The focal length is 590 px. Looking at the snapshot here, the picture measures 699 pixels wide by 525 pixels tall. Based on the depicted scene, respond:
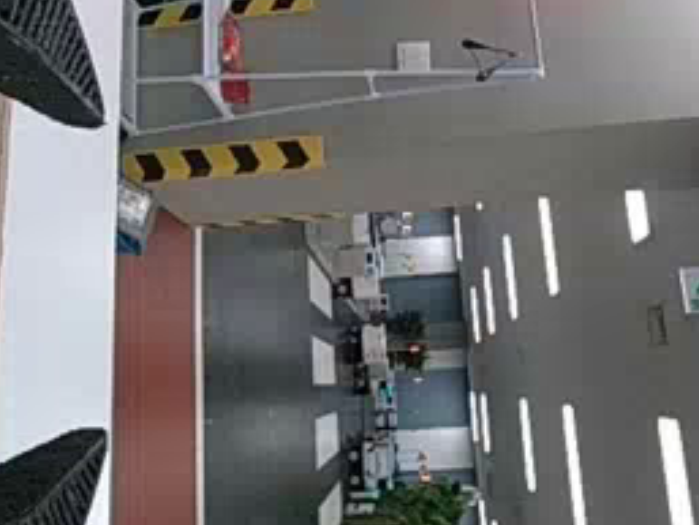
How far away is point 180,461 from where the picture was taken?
2.773 meters

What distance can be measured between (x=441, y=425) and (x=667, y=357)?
9.617 metres

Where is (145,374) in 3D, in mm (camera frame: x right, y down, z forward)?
(-862, 471, 2464)

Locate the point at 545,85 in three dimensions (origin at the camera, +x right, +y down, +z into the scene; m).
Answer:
(0.708, -0.641, 2.159)

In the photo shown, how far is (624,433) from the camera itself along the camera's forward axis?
4.614 metres

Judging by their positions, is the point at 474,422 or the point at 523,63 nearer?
the point at 523,63

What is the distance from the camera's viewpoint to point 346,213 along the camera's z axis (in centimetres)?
292.0

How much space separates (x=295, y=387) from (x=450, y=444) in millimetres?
8185

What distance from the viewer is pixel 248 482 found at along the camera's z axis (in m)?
3.874

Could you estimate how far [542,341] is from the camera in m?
7.193

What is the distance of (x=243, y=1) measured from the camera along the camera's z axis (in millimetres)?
2385

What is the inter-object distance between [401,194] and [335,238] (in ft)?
16.293

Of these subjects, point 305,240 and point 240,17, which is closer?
point 240,17

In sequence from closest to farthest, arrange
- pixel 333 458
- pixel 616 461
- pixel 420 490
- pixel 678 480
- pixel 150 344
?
pixel 150 344 → pixel 678 480 → pixel 616 461 → pixel 333 458 → pixel 420 490

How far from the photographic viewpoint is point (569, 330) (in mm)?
5987

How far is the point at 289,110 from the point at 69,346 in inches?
71.18

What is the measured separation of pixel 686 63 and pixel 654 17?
21.2cm

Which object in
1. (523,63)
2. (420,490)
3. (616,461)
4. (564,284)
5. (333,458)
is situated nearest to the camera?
(523,63)

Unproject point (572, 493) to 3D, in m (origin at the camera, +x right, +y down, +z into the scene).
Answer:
(2.347, 2.440, 6.180)

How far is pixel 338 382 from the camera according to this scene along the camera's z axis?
8675mm

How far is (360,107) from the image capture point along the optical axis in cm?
221.5

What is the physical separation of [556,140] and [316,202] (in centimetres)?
106.8

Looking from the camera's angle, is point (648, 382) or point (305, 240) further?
point (305, 240)
